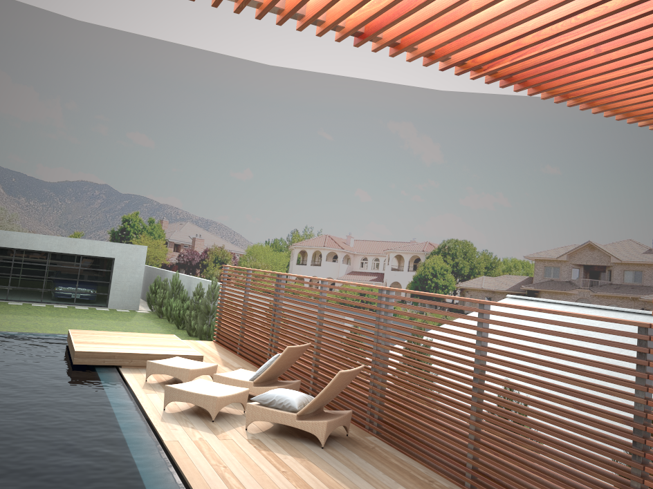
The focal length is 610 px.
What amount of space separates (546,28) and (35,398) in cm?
705

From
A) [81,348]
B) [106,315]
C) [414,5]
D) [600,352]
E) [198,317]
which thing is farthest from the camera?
[106,315]

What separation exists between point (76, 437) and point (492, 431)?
3.97 metres

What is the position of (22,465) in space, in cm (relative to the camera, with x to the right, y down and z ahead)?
(-253, 184, 525)

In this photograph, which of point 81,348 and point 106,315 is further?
point 106,315

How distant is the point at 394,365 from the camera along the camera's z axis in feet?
23.2

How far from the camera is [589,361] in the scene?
4.64 meters

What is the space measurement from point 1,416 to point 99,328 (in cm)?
1310

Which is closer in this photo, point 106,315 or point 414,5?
point 414,5

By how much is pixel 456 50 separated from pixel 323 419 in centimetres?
476

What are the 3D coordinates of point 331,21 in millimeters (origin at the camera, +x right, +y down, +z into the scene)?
(26, -1103, 2955)

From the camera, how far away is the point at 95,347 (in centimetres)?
1010

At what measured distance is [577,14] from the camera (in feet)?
8.44

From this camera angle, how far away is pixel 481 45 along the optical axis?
3114 mm

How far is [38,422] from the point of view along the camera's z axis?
6.52m

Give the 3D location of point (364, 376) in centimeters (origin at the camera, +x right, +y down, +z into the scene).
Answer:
(47, 163, 768)

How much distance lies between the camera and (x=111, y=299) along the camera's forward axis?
2620 cm

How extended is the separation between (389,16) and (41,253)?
2531 cm

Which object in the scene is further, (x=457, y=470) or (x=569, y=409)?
(x=569, y=409)

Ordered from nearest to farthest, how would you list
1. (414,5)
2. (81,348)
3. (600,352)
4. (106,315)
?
(414,5), (600,352), (81,348), (106,315)

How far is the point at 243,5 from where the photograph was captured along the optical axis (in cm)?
285

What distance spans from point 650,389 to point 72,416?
5.73 meters

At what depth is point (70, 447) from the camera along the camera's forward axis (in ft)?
19.1
